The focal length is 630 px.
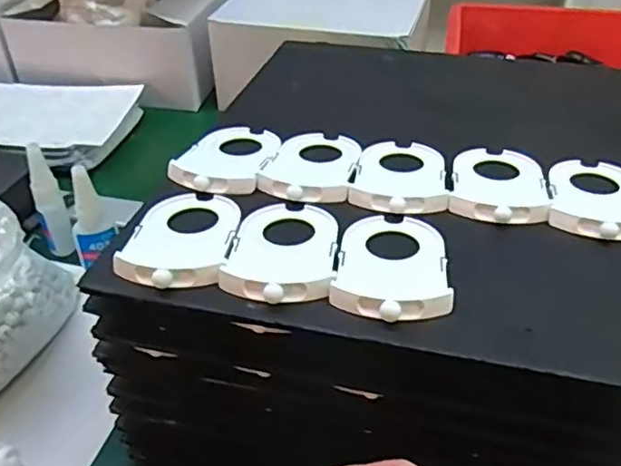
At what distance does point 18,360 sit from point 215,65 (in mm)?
439

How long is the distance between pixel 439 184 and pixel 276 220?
0.337 feet

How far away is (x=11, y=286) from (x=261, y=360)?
0.183 meters

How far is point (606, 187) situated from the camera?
382 mm

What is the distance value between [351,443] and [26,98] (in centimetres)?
63.5

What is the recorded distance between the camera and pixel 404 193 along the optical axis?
37.1 centimetres

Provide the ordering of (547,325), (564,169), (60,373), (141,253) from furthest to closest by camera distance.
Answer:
1. (60,373)
2. (564,169)
3. (141,253)
4. (547,325)

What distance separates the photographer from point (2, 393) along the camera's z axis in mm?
460

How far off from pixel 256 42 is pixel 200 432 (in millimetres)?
507

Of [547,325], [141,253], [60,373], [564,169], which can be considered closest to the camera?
[547,325]

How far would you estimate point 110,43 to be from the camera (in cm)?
77.8

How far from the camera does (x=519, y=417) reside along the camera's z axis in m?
0.333

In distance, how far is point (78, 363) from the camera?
0.496m

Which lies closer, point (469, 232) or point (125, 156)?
point (469, 232)

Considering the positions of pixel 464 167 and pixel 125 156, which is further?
pixel 125 156

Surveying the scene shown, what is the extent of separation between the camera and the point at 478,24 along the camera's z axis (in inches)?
33.09

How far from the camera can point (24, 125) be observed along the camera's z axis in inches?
28.20

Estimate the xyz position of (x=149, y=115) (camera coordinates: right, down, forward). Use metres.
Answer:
(-0.201, -0.146, 0.785)

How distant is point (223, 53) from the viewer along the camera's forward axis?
2.478 feet

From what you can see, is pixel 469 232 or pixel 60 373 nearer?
pixel 469 232

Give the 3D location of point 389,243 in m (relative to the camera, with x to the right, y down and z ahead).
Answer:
(0.043, 0.006, 0.344)

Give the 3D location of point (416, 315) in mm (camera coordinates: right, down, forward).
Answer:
(51, 40, 299)

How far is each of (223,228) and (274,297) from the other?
0.224 ft
